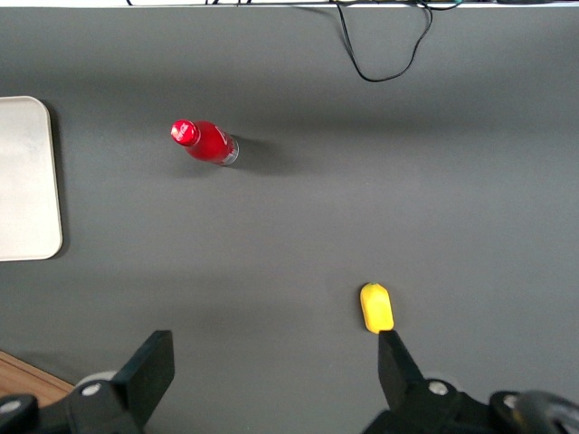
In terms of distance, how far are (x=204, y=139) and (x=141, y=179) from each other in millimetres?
226

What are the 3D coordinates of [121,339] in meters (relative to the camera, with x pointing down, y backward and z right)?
(0.222, -0.639, -0.307)

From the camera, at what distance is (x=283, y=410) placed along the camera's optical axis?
2.126 ft

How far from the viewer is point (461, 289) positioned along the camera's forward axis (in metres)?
0.621

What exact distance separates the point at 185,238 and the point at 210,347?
20.1cm

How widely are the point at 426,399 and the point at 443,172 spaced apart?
558mm

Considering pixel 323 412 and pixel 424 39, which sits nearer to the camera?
pixel 424 39

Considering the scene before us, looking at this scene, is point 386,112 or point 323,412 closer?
point 386,112

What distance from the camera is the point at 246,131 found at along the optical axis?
598 mm

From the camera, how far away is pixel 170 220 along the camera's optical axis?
61.3 cm

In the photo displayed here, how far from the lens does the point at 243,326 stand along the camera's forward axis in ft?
2.077

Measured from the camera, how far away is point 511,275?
0.619 meters

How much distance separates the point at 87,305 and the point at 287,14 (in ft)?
1.965

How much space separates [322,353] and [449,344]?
222 millimetres

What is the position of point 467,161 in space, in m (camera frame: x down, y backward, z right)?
(-0.088, -0.599, 0.286)

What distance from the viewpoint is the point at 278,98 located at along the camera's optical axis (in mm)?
591

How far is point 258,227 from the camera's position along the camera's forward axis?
2.013ft

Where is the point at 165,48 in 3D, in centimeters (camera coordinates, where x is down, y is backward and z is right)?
(-27.0, -58.7, -21.1)

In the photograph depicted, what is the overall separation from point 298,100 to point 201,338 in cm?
44.6

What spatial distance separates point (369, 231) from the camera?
61.1 centimetres

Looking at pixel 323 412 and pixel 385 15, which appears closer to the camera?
pixel 385 15
